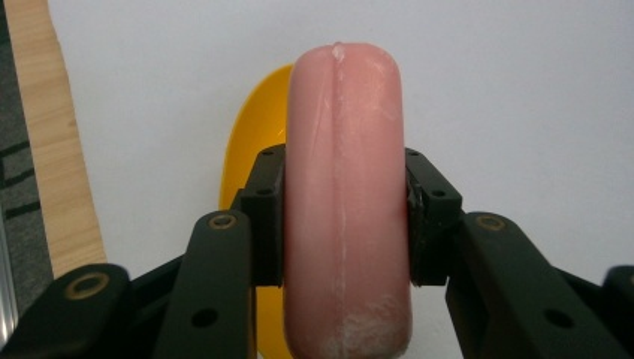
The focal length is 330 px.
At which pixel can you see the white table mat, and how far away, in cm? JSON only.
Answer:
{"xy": [522, 96], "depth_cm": 20.2}

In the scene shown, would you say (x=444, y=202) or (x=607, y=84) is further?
(x=607, y=84)

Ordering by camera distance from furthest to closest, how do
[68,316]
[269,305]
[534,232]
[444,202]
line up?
1. [534,232]
2. [269,305]
3. [444,202]
4. [68,316]

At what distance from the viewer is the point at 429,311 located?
0.170 metres

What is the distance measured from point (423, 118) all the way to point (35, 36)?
0.261 metres

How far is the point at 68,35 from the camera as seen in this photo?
20.7 centimetres

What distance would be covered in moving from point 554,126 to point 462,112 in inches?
2.22

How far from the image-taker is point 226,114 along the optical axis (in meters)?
0.196

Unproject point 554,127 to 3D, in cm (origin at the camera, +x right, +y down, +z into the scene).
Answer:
(14.5, -3.2, 19.7)

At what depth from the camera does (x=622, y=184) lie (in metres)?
0.189

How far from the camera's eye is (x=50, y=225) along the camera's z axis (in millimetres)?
188

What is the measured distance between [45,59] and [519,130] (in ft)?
1.006

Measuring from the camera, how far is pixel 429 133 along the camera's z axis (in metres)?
0.195

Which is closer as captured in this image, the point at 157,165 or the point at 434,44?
the point at 157,165

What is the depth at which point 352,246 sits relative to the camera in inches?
2.67

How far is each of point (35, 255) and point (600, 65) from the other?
88.1cm

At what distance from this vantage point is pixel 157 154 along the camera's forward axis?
0.189 meters

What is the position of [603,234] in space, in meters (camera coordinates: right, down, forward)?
(0.161, 0.031, 0.181)
